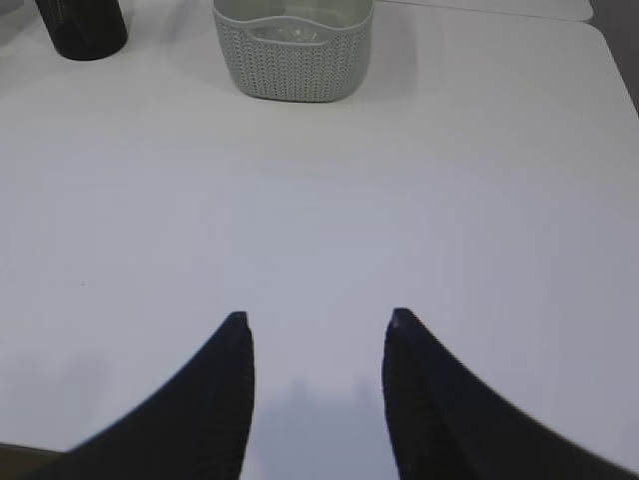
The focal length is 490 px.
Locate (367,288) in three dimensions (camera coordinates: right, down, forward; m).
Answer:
(0.036, 0.052, 0.377)

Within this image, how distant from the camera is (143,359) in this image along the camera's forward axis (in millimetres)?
336

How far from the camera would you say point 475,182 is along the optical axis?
44.9 cm

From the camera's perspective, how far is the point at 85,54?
0.531m

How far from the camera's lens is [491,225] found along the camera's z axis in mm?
419

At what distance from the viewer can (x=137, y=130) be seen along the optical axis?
0.473 m

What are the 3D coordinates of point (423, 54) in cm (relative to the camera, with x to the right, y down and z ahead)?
(11.8, -19.3, 56.9)

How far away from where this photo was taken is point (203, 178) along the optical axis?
1.440 ft

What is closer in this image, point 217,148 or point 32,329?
point 32,329

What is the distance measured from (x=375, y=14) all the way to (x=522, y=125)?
0.793 feet

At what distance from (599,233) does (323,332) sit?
252 millimetres

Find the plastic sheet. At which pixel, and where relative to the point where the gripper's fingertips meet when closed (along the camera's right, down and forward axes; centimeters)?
[291, 33], offset (-2.6, -19.5, 32.3)

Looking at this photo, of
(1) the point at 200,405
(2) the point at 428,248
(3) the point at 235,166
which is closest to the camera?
(1) the point at 200,405

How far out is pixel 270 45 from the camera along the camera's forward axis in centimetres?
44.2

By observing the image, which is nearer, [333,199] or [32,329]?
[32,329]

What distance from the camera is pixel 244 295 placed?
370 mm

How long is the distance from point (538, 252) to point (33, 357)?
385 millimetres

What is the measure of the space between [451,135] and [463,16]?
0.735 ft
